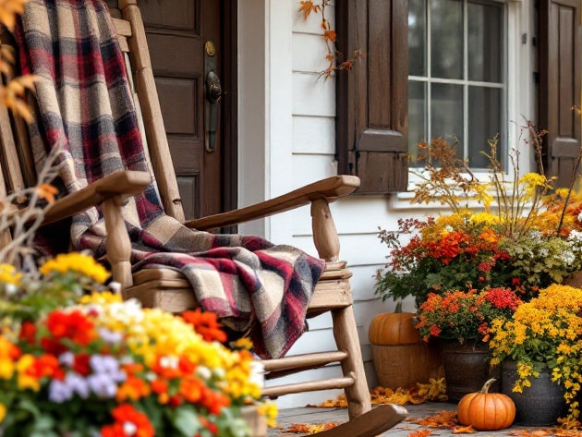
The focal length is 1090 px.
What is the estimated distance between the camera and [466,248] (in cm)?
377

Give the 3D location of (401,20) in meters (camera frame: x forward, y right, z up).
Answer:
(4.01, 0.41, 0.73)

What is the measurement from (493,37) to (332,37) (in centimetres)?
103

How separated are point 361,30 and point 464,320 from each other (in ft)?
3.63

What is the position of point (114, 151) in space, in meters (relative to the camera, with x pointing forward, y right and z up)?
(3.01, -0.48, 0.18)

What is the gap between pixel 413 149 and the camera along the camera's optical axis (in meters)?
4.24

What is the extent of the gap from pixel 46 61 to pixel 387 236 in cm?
149

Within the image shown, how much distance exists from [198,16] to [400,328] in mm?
1283

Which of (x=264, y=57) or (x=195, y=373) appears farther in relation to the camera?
(x=264, y=57)

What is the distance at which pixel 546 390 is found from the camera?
3.32 m

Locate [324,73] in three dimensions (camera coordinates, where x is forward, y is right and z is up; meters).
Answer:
(3.83, 0.12, 0.51)

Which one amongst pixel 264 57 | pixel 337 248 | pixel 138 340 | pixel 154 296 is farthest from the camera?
pixel 264 57

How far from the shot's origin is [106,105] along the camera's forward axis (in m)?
3.05

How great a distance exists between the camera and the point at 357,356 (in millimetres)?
2817

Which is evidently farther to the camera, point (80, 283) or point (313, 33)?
point (313, 33)

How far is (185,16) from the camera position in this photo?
12.0 feet

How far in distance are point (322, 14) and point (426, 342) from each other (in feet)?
3.99

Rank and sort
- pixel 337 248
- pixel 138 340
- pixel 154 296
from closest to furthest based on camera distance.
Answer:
1. pixel 138 340
2. pixel 154 296
3. pixel 337 248

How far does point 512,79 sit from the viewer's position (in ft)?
15.1

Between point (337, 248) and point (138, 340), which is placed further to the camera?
point (337, 248)

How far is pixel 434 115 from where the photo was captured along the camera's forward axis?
4.33 m

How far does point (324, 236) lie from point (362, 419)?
49 cm

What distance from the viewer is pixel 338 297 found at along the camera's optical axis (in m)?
2.76
